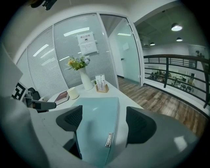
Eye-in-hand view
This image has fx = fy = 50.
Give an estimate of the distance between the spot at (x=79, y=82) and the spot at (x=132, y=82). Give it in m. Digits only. 1.809
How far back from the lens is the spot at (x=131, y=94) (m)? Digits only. 1.255
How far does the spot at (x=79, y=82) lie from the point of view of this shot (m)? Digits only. 0.973
